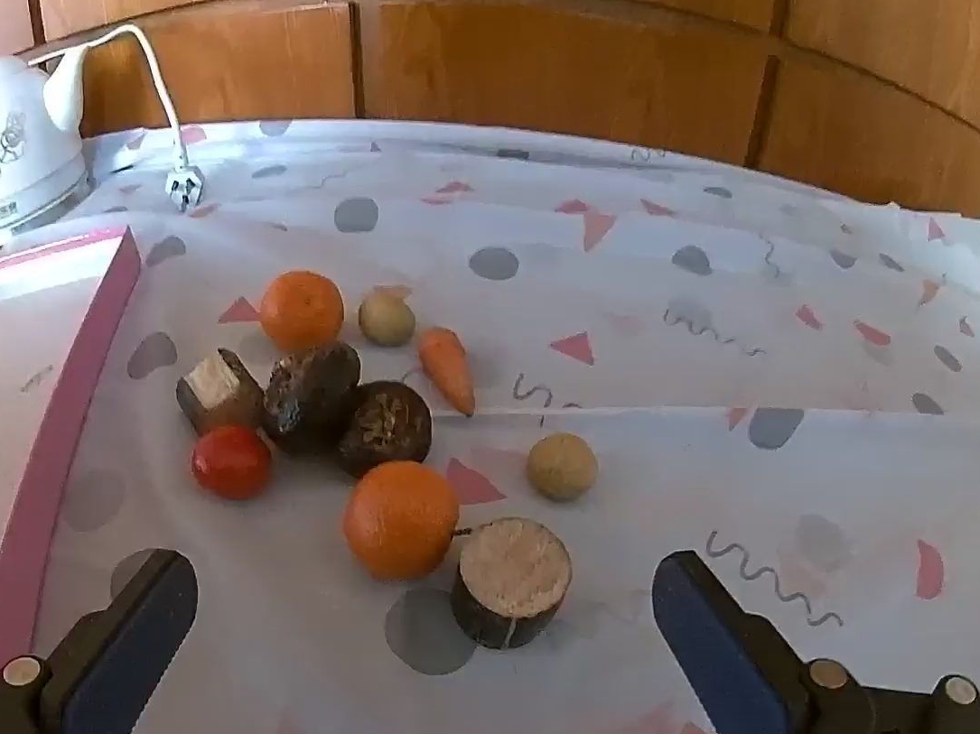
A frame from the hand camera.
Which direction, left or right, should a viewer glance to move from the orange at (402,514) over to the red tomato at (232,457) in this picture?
Left
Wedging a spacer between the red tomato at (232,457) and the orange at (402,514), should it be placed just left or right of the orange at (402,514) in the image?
Left
